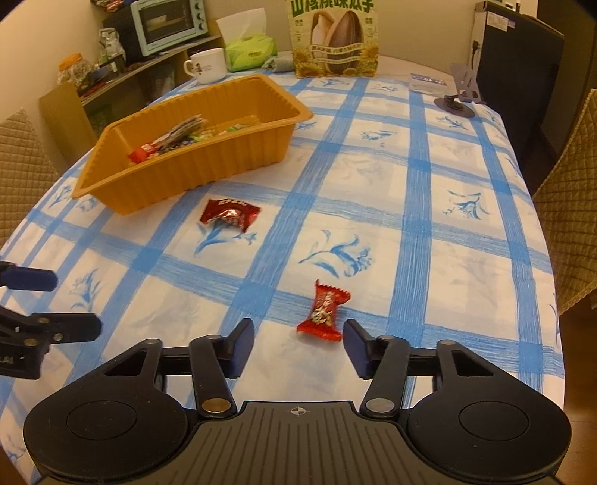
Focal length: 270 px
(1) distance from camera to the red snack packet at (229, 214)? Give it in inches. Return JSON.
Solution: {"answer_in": 9.9}
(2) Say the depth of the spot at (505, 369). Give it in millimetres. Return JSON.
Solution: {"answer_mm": 157}
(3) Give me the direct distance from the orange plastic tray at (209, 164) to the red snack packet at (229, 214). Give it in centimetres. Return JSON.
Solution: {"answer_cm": 7.2}
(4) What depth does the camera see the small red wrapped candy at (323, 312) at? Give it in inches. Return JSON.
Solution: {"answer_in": 7.2}
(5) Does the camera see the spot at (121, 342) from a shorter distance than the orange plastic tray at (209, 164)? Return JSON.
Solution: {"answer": true}
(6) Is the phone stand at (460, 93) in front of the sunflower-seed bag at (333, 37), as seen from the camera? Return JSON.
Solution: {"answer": true}
